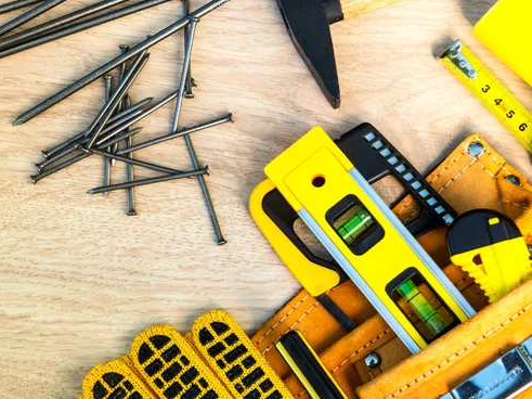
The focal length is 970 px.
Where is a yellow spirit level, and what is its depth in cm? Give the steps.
Pixel: (365, 235)
Edge pixels: (289, 149), (445, 331)
Size in pixels = √((445 - 289)² + (331 - 149)²) = 240 px
Actual size ≈ 13.2 cm
Distance from the camera = focal length · actual size / size in pixels = 970 · 13.2 / 240 = 53.4 cm
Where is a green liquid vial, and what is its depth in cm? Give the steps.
Pixel: (423, 307)
Edge pixels: (403, 283), (441, 332)
Size in pixels = √((441 - 403)² + (332 - 283)²) = 62 px
Actual size ≈ 3.4 cm
Distance from the camera = focal length · actual size / size in pixels = 970 · 3.4 / 62 = 53.2 cm
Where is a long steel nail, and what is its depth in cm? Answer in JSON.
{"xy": [57, 35], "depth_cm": 56.2}
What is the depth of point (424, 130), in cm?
57.7
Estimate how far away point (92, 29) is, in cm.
57.2
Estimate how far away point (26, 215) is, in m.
0.57
